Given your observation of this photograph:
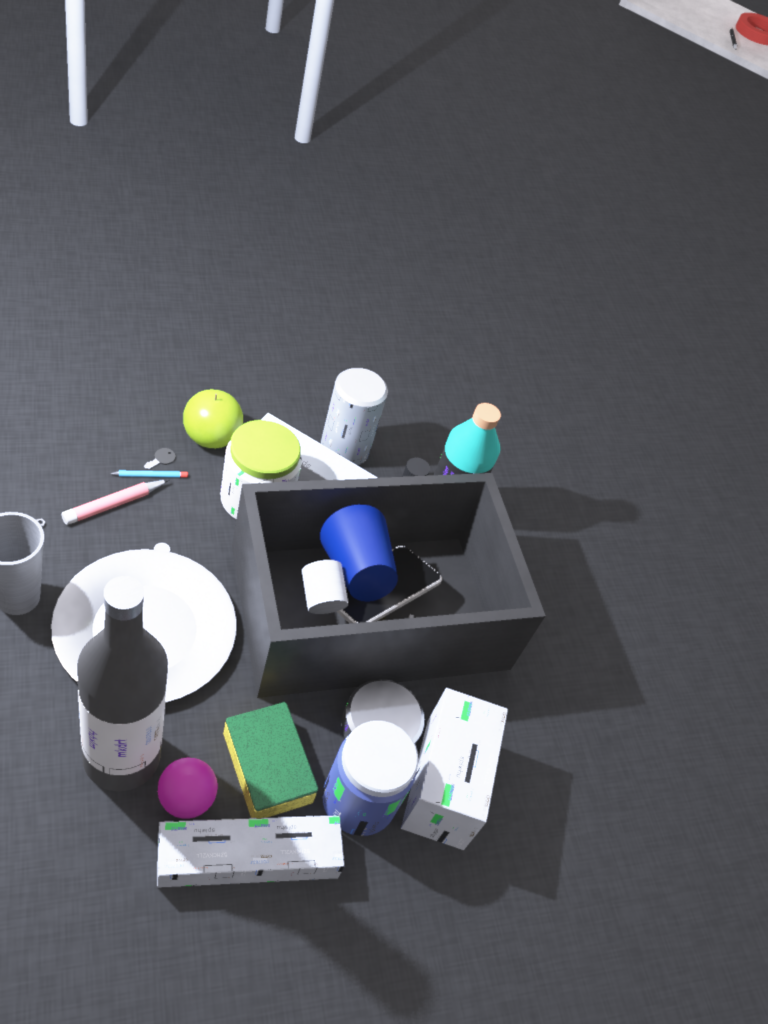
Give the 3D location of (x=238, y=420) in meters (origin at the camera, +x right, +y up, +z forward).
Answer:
(-0.182, 0.115, 1.219)

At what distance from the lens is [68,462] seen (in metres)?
1.186

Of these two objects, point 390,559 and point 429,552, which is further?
point 429,552

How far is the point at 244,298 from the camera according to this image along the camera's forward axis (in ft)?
4.715

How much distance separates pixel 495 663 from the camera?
111.6 cm

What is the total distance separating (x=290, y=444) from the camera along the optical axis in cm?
114.2

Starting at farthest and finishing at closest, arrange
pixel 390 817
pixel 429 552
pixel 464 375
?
1. pixel 464 375
2. pixel 429 552
3. pixel 390 817

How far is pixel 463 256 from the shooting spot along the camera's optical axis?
5.307 feet

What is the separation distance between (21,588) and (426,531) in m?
0.476

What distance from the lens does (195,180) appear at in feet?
5.209

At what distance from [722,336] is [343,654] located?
979 mm

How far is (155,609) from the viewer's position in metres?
1.083

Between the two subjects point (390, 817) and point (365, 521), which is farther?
point (365, 521)

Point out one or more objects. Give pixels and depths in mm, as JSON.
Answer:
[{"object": "sponge", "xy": [270, 761], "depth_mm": 972}]

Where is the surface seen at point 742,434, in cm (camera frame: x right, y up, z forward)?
(54.9, 11.9, 149.1)

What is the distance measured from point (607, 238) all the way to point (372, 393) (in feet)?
2.519

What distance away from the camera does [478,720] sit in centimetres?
99.7

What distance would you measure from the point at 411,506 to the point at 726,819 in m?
0.498
